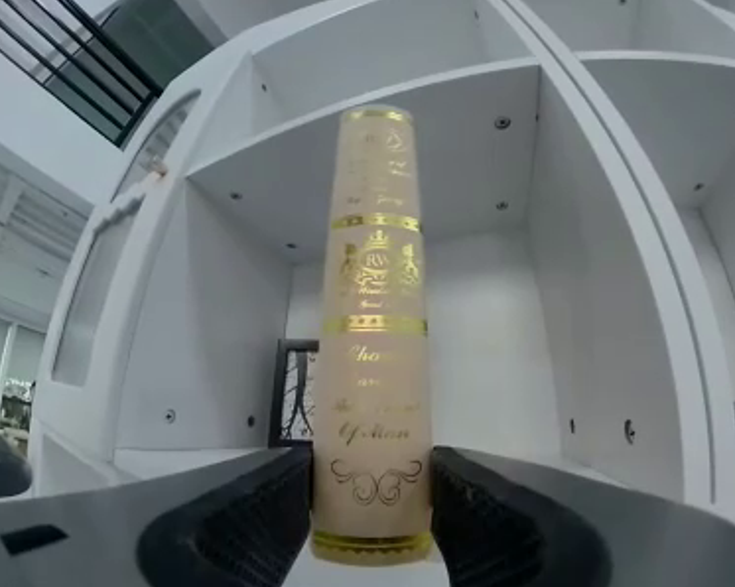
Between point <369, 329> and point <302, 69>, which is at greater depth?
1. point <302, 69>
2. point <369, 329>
1
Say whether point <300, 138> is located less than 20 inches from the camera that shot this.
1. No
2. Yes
2
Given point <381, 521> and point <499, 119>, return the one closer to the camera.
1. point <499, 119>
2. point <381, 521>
2
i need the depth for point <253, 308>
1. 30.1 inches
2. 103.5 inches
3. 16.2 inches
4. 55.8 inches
3
